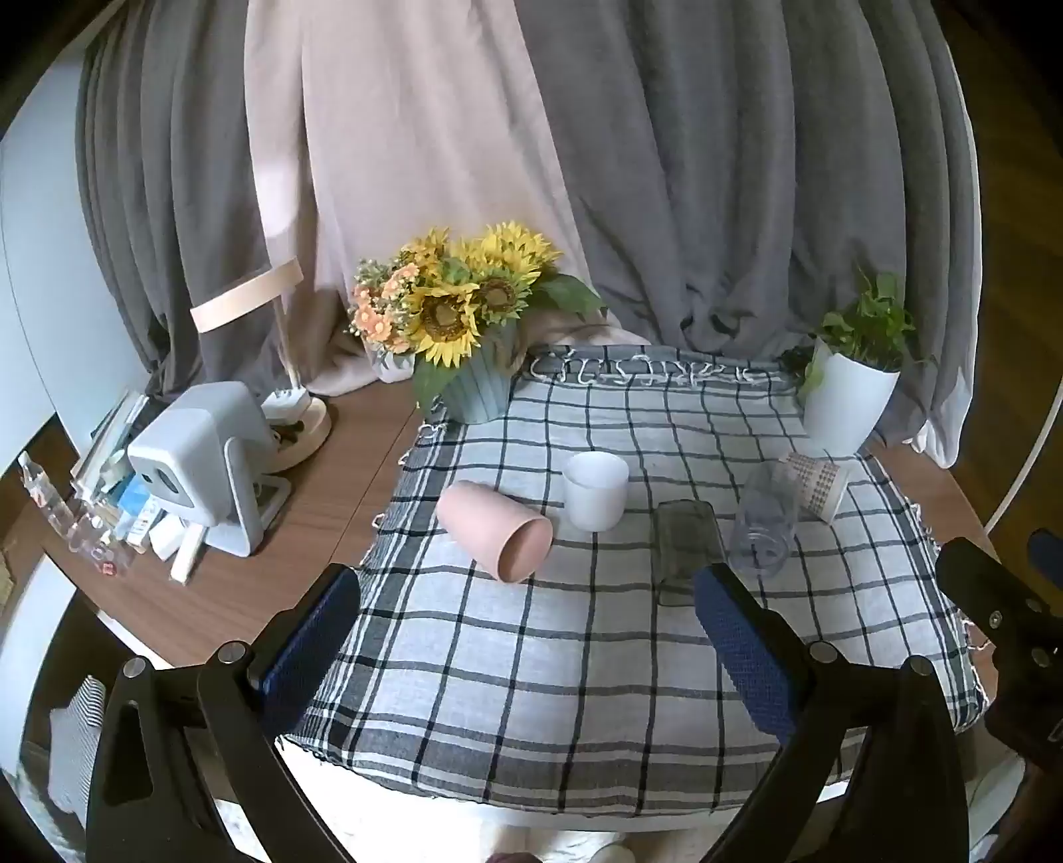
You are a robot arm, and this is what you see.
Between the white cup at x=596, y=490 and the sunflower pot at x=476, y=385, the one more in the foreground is the white cup.
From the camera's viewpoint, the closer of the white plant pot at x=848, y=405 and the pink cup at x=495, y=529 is the pink cup.
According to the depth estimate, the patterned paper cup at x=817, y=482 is 37.2 centimetres from the camera.
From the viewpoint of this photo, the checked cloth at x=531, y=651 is 32.3 centimetres away.
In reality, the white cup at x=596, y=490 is 6.3 centimetres wide.
